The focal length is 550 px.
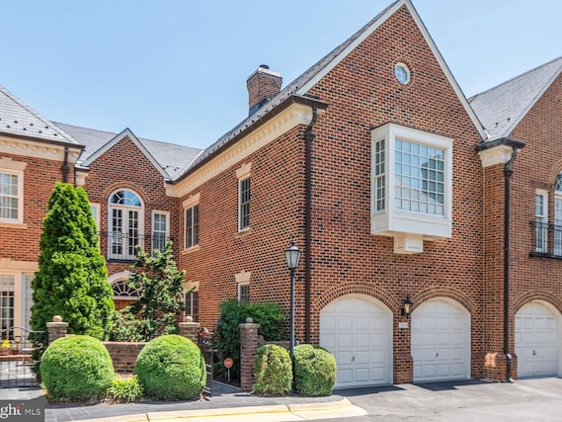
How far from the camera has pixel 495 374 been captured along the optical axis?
15330mm

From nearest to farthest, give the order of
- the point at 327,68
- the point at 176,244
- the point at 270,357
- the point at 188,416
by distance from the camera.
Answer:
the point at 188,416
the point at 270,357
the point at 327,68
the point at 176,244

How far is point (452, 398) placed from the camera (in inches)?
504

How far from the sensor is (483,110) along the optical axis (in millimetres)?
19322

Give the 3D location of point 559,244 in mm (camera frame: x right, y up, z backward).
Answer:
(9024, -1087, -17519)

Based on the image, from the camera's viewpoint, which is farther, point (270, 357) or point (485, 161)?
point (485, 161)

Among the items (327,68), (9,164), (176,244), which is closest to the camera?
(327,68)

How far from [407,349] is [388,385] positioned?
111 cm

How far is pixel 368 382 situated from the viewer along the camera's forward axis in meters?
14.0

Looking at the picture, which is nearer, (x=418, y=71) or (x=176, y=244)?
(x=418, y=71)

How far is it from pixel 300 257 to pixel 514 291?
7.19 metres

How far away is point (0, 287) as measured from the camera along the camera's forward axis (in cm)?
1666

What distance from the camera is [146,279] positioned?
52.6 ft

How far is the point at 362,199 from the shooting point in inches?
560

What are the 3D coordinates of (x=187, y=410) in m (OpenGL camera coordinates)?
(-1.72, -3.65, -10.05)

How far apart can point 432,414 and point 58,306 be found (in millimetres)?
8747

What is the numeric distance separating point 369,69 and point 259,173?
13.7 feet

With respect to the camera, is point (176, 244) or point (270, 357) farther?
point (176, 244)

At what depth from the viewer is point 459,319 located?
15824mm

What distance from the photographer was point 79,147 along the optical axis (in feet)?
57.3

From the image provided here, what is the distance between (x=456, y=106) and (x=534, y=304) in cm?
667

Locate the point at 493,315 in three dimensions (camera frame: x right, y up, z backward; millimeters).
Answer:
(6179, -3046, -15773)

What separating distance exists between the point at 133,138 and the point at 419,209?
12.8 m
